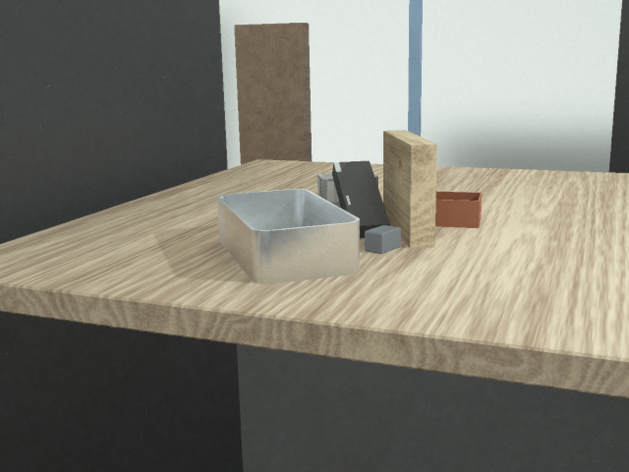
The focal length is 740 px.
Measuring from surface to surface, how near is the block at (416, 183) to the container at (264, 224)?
7.8 cm
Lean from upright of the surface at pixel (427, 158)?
0 deg
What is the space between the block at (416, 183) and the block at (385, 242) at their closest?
0.9 cm
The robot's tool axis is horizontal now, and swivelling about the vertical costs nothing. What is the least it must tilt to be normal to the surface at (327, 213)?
0 deg
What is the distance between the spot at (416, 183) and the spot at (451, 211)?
12.0 cm
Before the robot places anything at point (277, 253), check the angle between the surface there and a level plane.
90 deg
